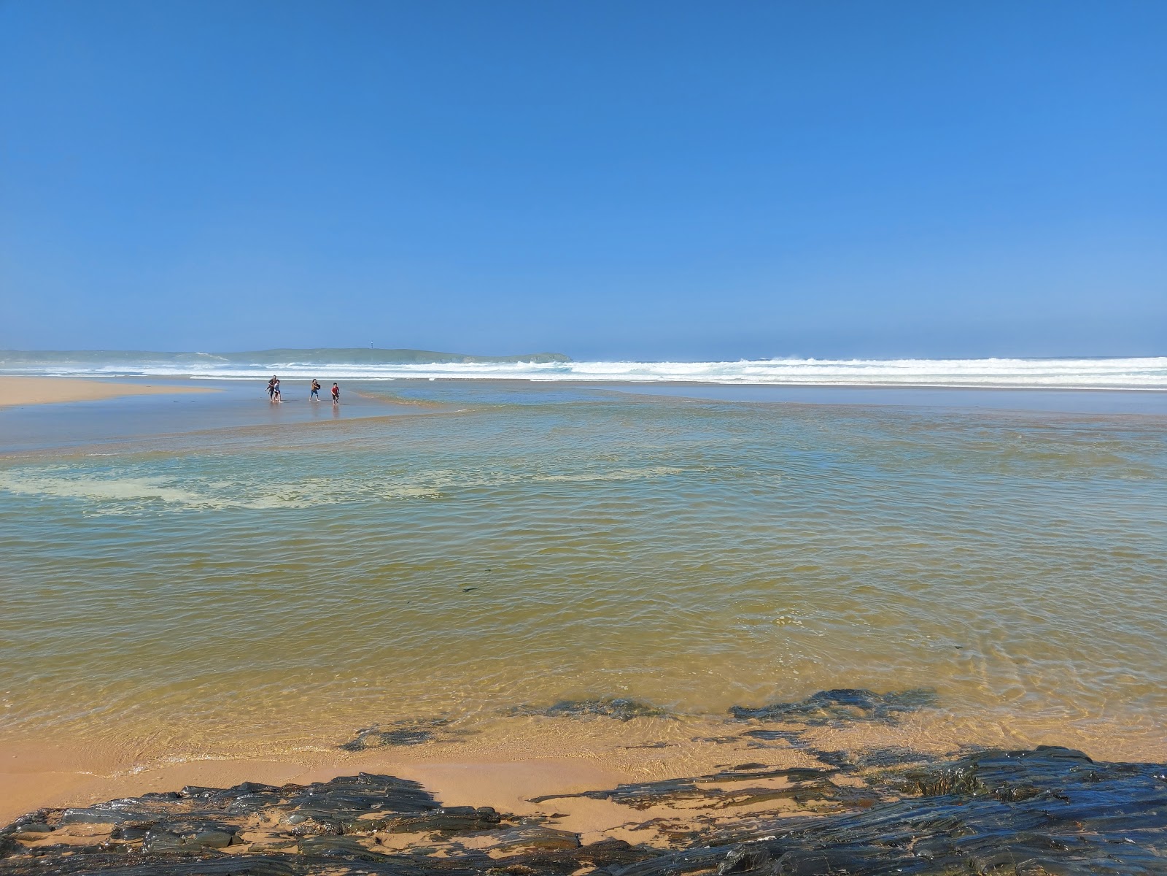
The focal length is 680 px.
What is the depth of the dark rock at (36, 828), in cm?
277.7
